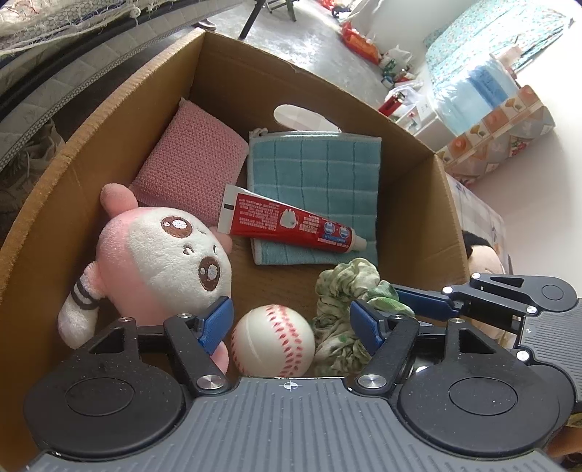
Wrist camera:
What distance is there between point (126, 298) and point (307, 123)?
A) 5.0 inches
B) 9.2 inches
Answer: B) 9.2 inches
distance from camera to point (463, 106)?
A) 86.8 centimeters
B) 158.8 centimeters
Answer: A) 86.8 centimeters
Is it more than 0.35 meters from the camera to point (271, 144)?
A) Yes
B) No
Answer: B) No
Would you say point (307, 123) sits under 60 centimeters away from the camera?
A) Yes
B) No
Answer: A) Yes
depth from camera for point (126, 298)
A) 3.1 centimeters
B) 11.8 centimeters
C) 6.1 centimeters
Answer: B) 11.8 centimeters
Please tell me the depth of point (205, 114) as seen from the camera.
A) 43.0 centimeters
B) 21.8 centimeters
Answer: B) 21.8 centimeters
